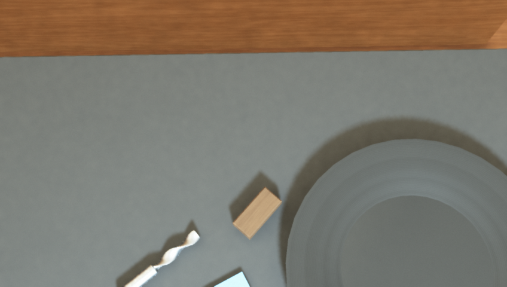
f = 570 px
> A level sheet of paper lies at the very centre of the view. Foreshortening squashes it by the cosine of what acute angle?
17 deg.
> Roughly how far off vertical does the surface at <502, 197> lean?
71 deg.
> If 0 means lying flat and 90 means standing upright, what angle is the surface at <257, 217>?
0 deg.
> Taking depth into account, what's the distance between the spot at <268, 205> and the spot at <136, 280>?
5.4 inches.
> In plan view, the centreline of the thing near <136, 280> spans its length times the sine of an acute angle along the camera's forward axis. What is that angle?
39 deg.
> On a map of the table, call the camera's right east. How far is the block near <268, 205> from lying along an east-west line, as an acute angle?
49 deg.
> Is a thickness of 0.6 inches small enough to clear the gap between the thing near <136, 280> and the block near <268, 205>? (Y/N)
Y.
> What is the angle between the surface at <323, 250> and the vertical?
71 deg.
